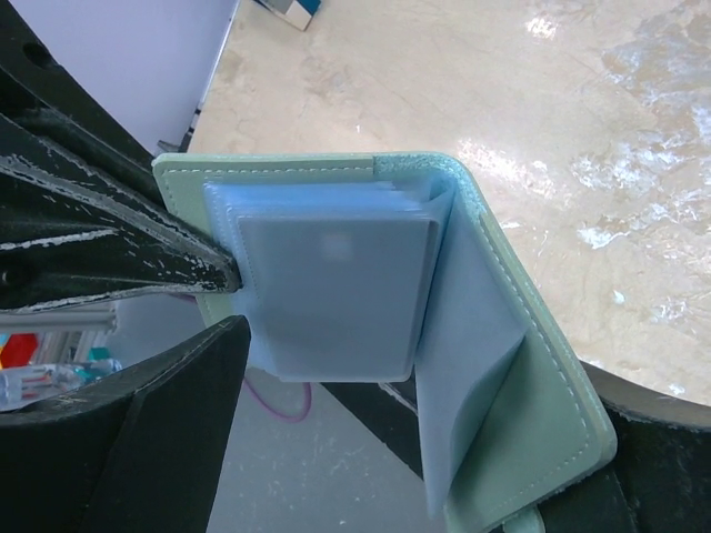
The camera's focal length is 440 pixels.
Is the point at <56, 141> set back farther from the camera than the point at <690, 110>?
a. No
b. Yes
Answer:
a. No
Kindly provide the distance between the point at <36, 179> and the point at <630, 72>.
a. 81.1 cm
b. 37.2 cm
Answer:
b. 37.2 cm
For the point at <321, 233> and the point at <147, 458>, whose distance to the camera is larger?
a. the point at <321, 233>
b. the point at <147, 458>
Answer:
a. the point at <321, 233>
